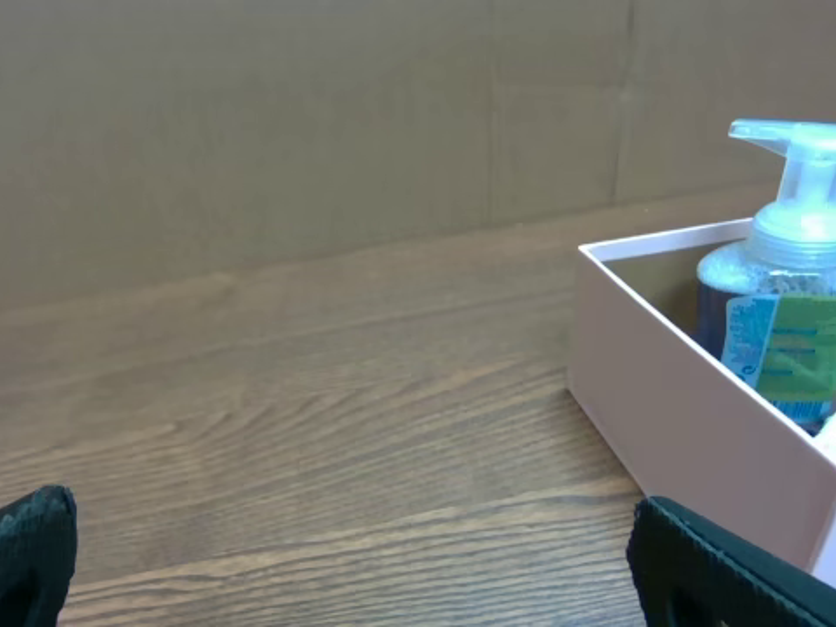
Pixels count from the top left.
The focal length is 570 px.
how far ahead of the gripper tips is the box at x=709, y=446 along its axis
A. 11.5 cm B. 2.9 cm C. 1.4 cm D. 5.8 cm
A. 11.5 cm
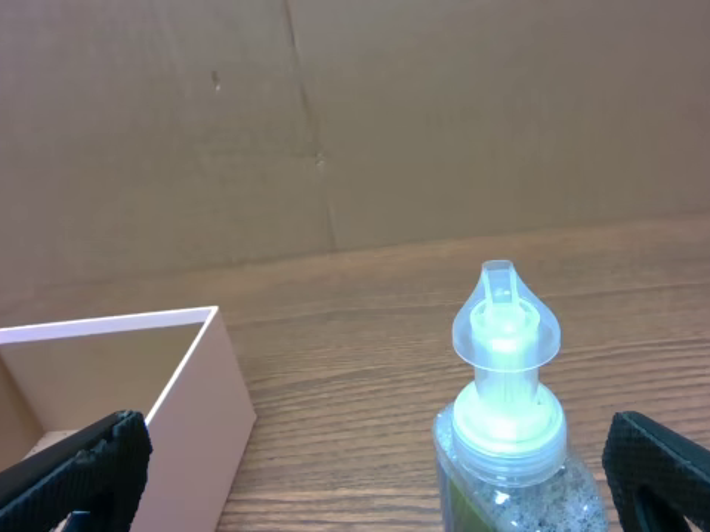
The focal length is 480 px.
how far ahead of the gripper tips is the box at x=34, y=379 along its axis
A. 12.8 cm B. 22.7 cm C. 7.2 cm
B. 22.7 cm
